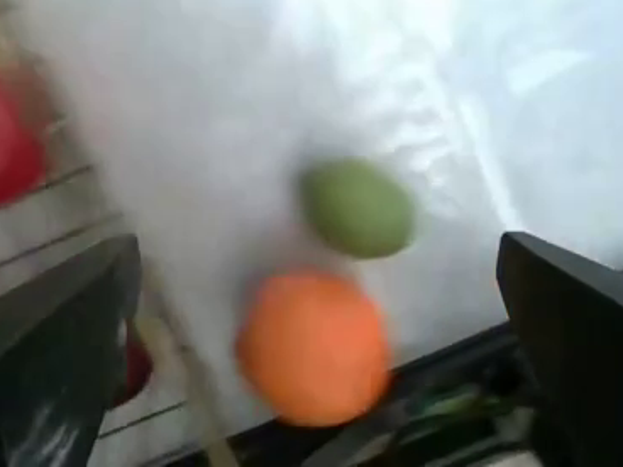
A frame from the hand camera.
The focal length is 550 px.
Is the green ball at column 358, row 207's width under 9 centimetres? Yes.
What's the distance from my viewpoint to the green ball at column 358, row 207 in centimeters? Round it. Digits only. 25
